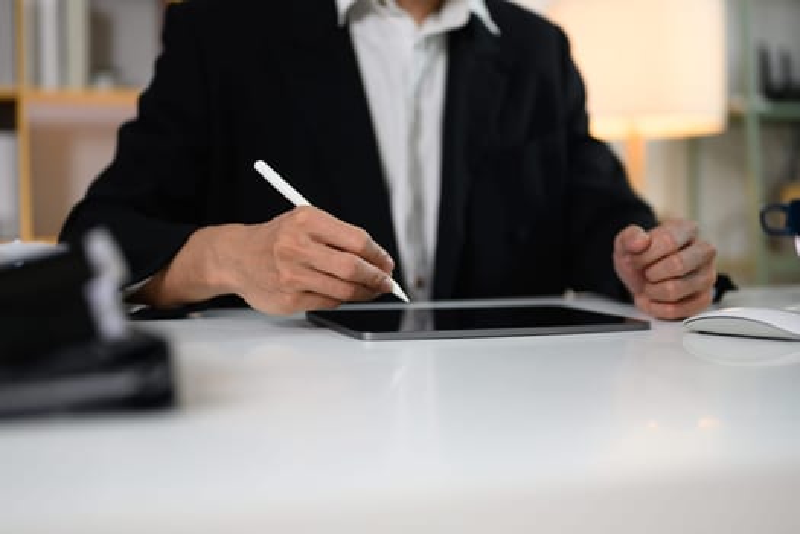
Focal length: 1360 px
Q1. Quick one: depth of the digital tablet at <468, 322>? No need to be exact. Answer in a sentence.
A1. The digital tablet at <468, 322> lies at roughly 95 cm from the camera.

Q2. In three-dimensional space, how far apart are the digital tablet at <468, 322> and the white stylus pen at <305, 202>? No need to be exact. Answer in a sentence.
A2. A straight line from the digital tablet at <468, 322> to the white stylus pen at <305, 202> would be 14 cm long.

